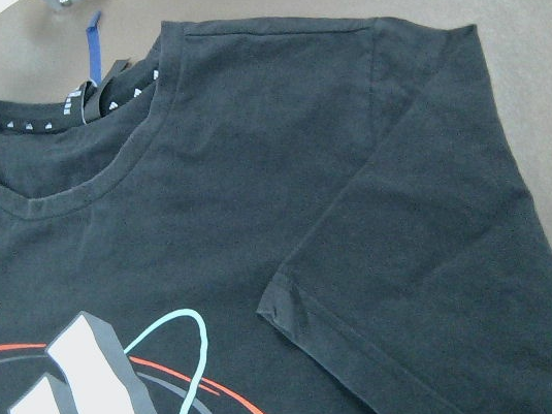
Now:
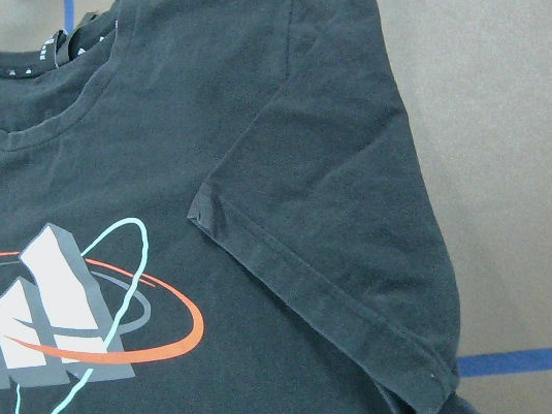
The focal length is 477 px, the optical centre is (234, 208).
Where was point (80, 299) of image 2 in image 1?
[125, 406]
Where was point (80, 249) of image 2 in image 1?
[123, 344]
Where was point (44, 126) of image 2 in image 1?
[72, 193]
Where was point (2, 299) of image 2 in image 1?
[25, 400]
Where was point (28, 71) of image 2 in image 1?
[48, 126]
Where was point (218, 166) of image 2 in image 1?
[294, 252]
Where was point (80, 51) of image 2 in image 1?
[112, 105]
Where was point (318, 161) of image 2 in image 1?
[424, 252]
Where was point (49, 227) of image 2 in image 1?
[82, 316]
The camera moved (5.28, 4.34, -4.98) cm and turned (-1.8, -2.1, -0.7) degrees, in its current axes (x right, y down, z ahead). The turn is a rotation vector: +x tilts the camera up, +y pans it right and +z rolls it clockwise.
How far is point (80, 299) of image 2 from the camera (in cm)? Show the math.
Same point in image 1: (125, 406)
Lens distortion: small
Without the rotation = (125, 406) rotated by (1.8, 2.1, 0.7) degrees = (142, 386)
Disparity in y = 386 - 299 = 87 px
Pixels from centre = 386 - 208 = 178 px
Depth = (focal length * move down - pixels from centre * move ahead) / disparity = (477 * 4.34 - 178 * (-4.98)) / 87 = (2070.18 - (-886.44)) / 87 = 2956.62 / 87 = 34.0 cm
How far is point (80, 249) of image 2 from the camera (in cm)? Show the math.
Same point in image 1: (123, 344)
Lens distortion: small
Without the rotation = (123, 344) rotated by (1.8, 2.1, 0.7) degrees = (141, 326)
Disparity in y = 326 - 249 = 77 px
Pixels from centre = 326 - 208 = 118 px
Depth = (focal length * move down - pixels from centre * move ahead) / disparity = (477 * 4.34 - 118 * (-4.98)) / 77 = (2070.18 - (-587.64)) / 77 = 2657.82 / 77 = 34.5 cm
